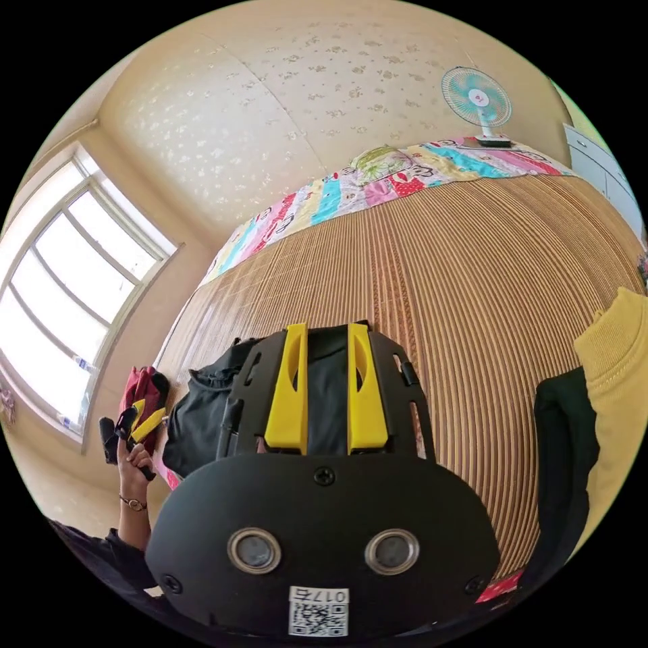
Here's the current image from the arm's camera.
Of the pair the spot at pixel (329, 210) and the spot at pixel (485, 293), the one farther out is the spot at pixel (329, 210).
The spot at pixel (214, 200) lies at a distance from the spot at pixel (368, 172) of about 1315 millimeters.
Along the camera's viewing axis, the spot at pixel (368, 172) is 735 millimeters out.
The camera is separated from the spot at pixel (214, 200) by 1245 millimeters.
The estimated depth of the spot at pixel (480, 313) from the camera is 225 millimeters.
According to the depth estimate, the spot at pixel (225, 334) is 543 millimeters from the camera.
